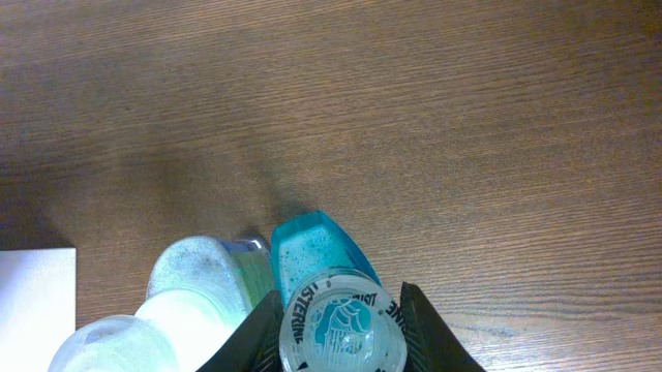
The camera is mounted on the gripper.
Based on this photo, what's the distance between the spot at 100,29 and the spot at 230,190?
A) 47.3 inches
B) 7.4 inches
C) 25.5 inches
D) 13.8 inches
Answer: B
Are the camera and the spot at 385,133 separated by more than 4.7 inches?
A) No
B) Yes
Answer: B
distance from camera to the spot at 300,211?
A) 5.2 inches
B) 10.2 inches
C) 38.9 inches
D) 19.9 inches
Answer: B
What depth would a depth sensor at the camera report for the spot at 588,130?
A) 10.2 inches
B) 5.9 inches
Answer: A
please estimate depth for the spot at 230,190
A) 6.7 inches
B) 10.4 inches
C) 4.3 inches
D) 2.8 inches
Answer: B
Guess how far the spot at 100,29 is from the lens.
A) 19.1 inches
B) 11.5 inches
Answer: B
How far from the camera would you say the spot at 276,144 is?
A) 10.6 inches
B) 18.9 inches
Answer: A
